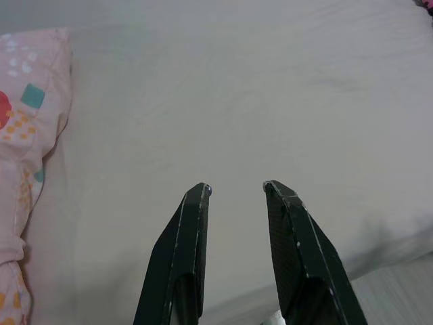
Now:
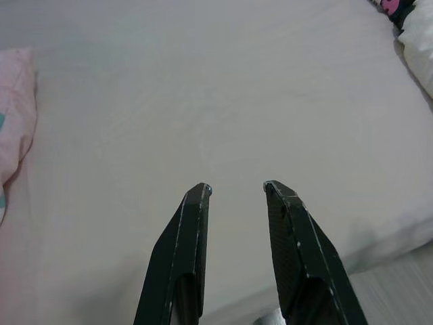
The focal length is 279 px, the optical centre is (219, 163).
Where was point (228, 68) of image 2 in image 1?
[262, 56]
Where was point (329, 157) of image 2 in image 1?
[366, 147]
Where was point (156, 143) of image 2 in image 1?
[191, 127]
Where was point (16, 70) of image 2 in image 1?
[55, 49]
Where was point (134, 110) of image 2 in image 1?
[168, 94]
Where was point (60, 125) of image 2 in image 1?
[95, 105]
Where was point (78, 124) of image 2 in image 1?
[113, 104]
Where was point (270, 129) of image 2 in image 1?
[306, 117]
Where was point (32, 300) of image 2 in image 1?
[72, 271]
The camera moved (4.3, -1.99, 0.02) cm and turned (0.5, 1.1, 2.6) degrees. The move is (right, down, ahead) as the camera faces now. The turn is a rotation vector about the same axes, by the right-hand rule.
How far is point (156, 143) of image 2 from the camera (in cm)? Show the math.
In image 1: (191, 127)
Lens distortion: small
Corrected for the turn = (191, 127) rotated by (-0.5, -1.1, -2.6) degrees = (184, 131)
Disparity in x = 184 − 156 = 28 px
Pixels from centre = 184 − 219 = -35 px
Depth = (focal length × move right − pixels from centre × move ahead) / disparity = (279 × 4.3 − (-35) × 0.02) / 28 = (1199.7 − (-0.7)) / 28 = 1200.4 / 28 = 42.9 cm
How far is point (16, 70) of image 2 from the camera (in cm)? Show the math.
In image 1: (55, 49)
Lens distortion: small
Corrected for the turn = (55, 49) rotated by (-0.5, -1.1, -2.6) degrees = (43, 58)
Disparity in x = 43 − 16 = 27 px
Pixels from centre = 43 − 219 = -176 px
Depth = (focal length × move right − pixels from centre × move ahead) / disparity = (279 × 4.3 − (-176) × 0.02) / 27 = (1199.7 − (-3.52)) / 27 = 1203.22 / 27 = 44.6 cm
